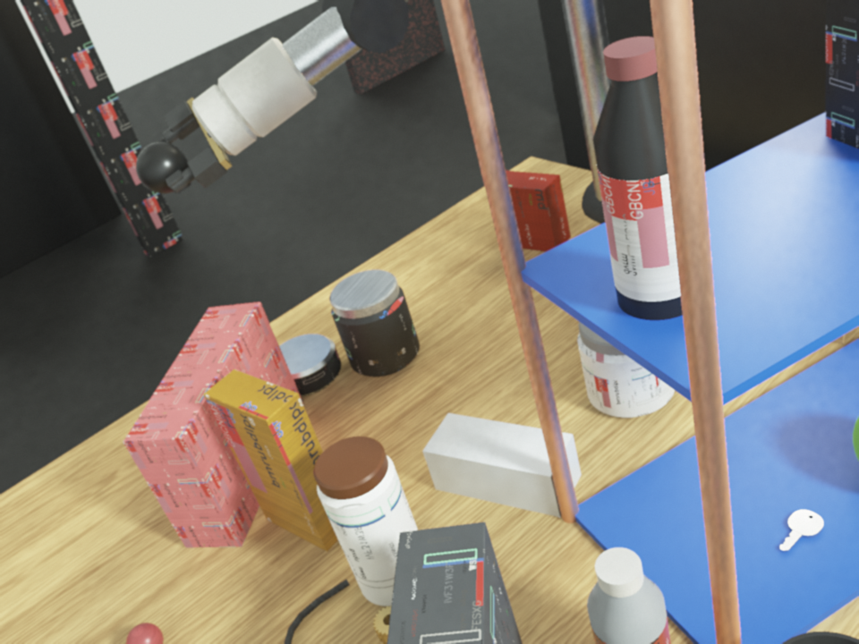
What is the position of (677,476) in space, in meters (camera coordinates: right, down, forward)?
(0.222, 0.138, 0.793)

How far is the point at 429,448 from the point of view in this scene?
0.837 metres

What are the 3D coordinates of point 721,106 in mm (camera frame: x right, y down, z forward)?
(392, -289, 1190)

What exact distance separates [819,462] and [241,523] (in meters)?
0.537

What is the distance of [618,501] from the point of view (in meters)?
0.786

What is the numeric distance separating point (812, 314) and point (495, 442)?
35.9 centimetres

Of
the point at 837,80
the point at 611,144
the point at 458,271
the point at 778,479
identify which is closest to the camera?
the point at 611,144

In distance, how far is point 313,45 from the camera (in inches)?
28.06

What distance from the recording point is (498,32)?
397.6 cm

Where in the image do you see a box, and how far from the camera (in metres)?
(193, 435), 0.801 metres

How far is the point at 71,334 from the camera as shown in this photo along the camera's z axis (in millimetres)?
2646

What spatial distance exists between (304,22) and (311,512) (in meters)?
4.589

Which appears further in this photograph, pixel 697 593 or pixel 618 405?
pixel 618 405

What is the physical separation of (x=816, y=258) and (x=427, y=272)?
68.4 centimetres

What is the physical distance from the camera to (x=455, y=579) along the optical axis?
57.8cm

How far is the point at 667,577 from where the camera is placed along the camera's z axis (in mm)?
710

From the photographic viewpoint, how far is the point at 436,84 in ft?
11.900

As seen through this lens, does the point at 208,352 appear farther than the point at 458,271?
No
